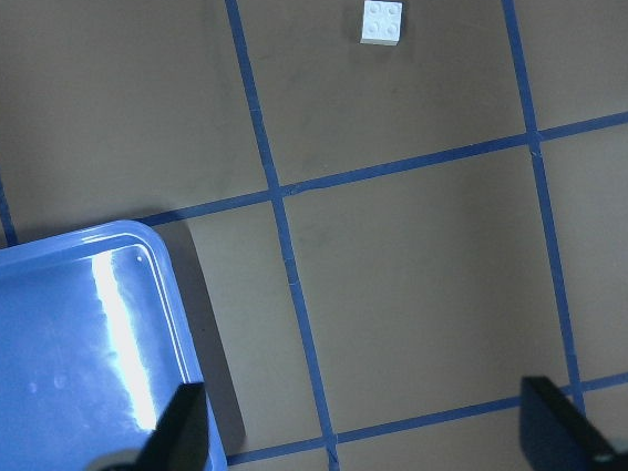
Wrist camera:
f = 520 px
How far does the blue tray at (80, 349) lie from the point of view of this shot?
=> 47.7 cm
How far does the white block lie from the point of view of this shot?
=> 43.3 cm
From the jaws, how far left or right is the blue tray?
=> left by 23.7 cm
Gripper needs to go left or right to reach the white block?
=> right
Would you say the end effector should go up or down, in its camera view, to point directly at the white block?
=> up
